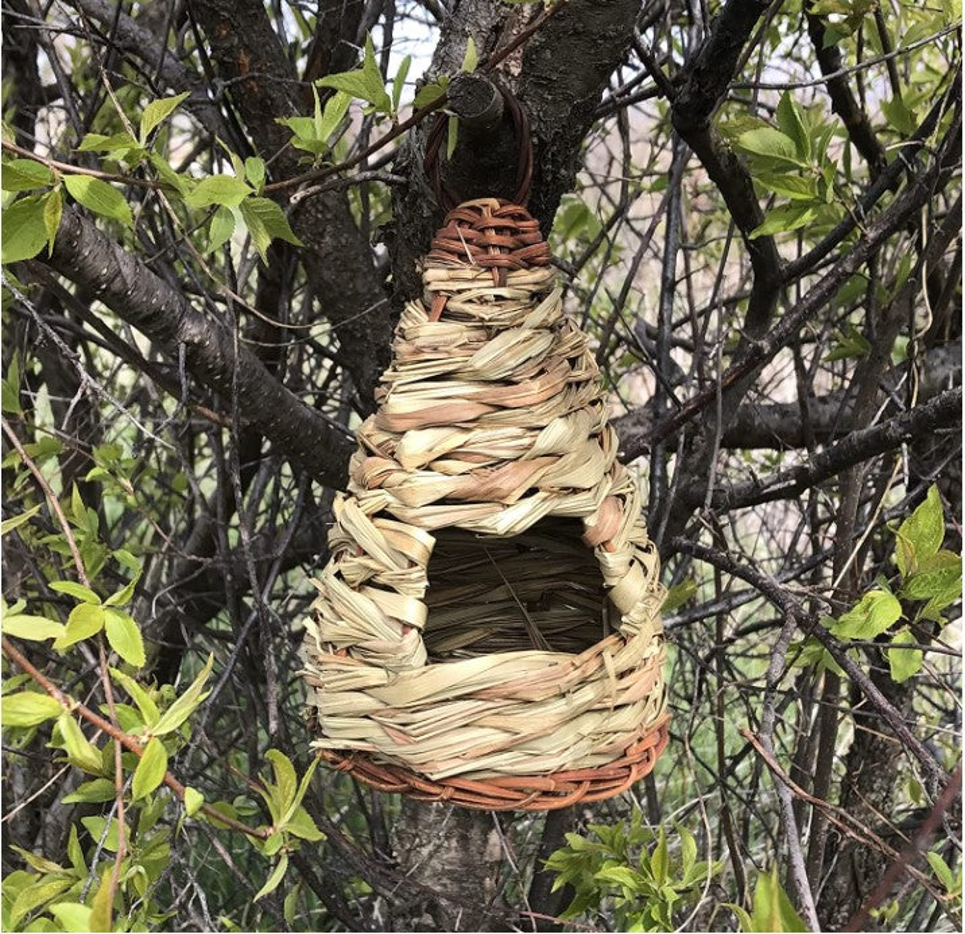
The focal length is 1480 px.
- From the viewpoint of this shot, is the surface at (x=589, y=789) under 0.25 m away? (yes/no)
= no
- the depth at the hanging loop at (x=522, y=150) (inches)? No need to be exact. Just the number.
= 24
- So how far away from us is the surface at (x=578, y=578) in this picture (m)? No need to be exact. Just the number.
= 0.76
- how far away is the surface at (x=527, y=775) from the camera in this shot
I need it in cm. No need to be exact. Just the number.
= 57
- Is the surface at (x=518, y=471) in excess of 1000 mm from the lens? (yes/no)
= no
